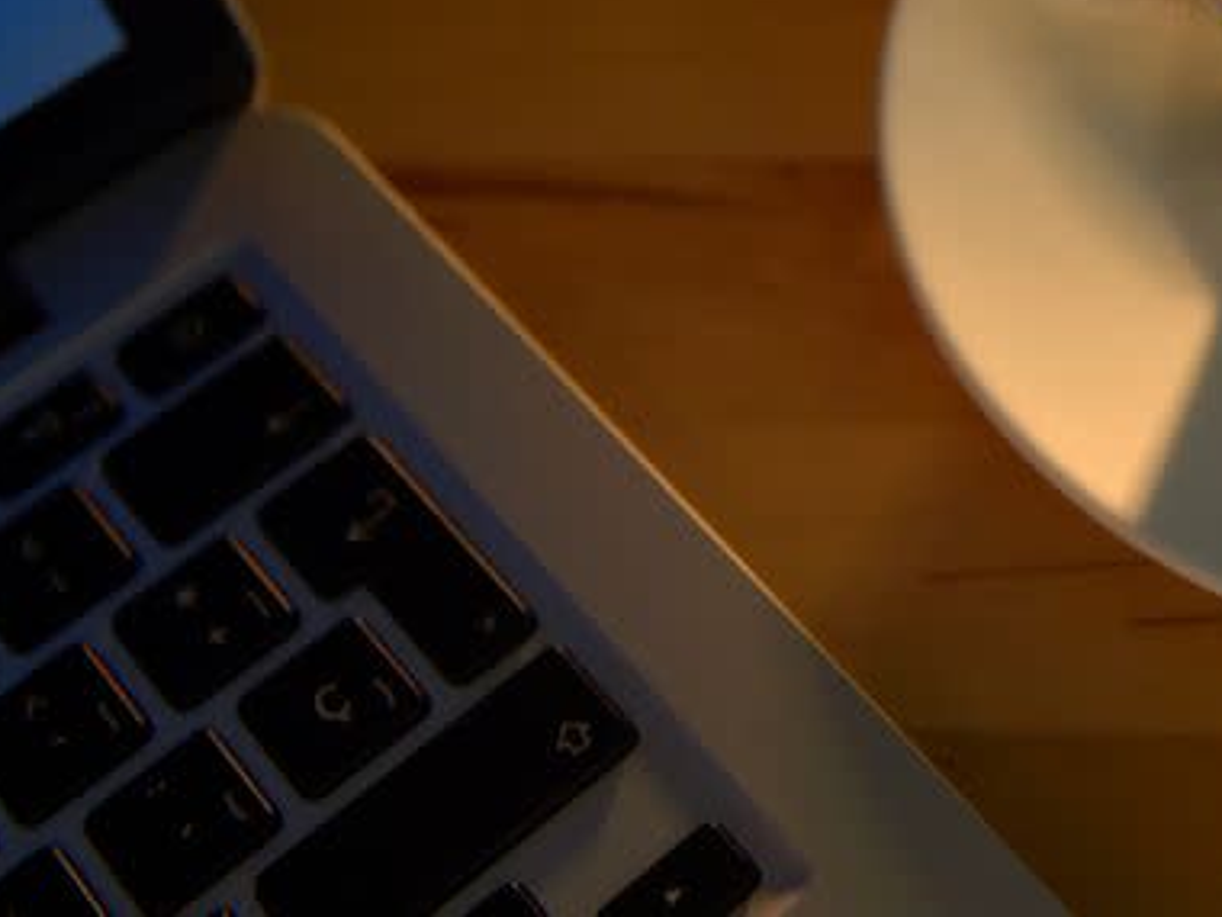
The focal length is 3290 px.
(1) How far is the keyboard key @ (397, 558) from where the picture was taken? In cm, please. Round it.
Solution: 35 centimeters
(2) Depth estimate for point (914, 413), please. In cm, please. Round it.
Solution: 39 centimeters
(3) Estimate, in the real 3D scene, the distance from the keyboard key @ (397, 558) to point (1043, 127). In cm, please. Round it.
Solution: 9 centimeters
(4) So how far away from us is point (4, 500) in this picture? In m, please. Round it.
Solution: 0.35 meters
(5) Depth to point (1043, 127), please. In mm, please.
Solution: 383 millimeters
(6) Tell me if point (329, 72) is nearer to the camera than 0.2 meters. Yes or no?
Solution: no
